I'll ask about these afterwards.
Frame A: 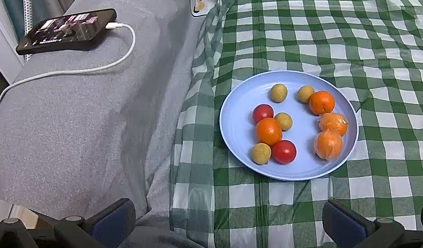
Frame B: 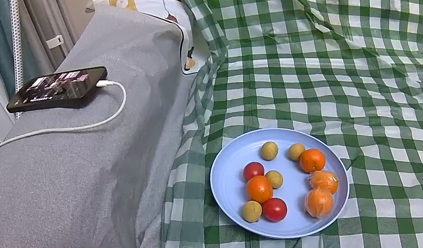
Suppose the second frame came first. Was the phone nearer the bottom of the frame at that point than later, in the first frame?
yes

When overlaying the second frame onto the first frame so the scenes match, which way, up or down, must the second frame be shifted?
up

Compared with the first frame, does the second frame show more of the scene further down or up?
up

